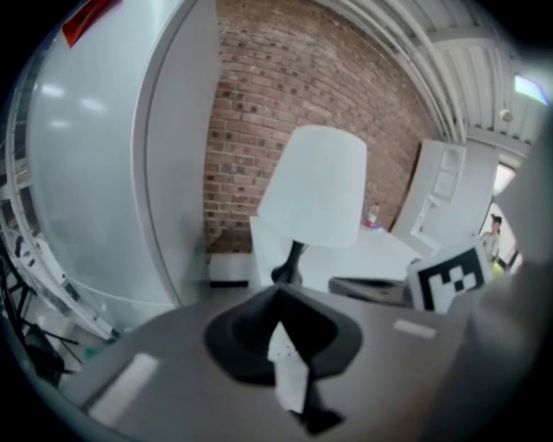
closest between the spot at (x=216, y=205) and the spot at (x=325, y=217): the spot at (x=325, y=217)
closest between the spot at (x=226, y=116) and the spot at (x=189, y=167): the spot at (x=189, y=167)
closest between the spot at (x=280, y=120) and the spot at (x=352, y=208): the spot at (x=352, y=208)
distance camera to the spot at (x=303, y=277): 40 centimetres
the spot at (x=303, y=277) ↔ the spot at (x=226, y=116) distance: 83 centimetres
